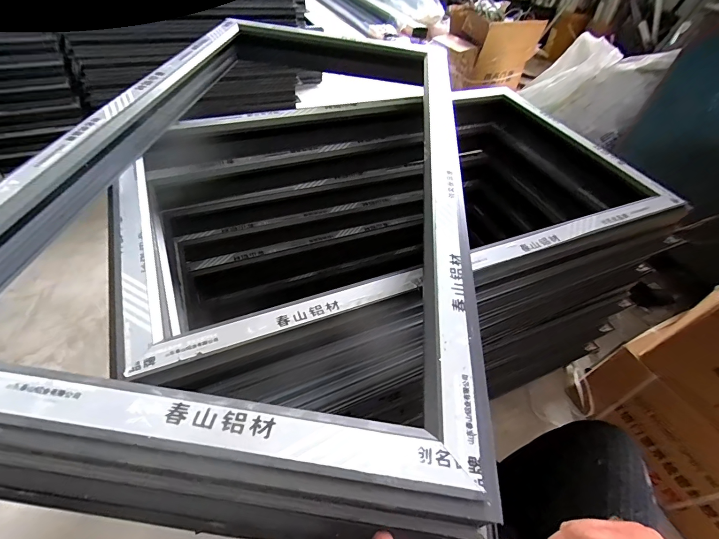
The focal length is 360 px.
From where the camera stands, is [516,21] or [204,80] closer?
[204,80]

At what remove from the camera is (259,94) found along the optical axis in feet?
5.500

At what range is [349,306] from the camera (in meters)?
0.399

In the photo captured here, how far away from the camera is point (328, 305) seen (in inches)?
15.80

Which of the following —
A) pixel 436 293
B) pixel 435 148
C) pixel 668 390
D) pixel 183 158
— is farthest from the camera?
pixel 668 390

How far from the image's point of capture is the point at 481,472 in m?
0.229

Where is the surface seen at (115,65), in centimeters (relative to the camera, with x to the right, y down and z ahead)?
(-98.4, -82.4, 144.9)

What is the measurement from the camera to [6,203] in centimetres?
35.9

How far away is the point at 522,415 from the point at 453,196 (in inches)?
31.23

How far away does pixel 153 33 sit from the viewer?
143.6cm

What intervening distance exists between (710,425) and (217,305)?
1138mm

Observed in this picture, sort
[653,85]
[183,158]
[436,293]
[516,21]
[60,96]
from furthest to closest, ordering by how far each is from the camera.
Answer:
[516,21]
[60,96]
[653,85]
[183,158]
[436,293]

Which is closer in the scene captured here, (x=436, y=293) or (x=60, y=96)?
(x=436, y=293)

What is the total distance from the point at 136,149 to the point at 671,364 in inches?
42.79

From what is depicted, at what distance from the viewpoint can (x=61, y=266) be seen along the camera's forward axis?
117.7 centimetres

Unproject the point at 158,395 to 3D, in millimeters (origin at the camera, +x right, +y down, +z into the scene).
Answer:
(-137, 86, 244)

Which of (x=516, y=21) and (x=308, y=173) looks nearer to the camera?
(x=308, y=173)

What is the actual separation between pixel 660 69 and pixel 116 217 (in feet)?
4.849

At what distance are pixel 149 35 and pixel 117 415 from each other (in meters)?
1.730

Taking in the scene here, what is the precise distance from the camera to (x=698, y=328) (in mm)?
702

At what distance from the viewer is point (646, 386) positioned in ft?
2.676

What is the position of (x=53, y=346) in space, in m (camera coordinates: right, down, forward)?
(-0.846, 0.215, 0.993)

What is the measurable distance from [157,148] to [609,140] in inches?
60.92
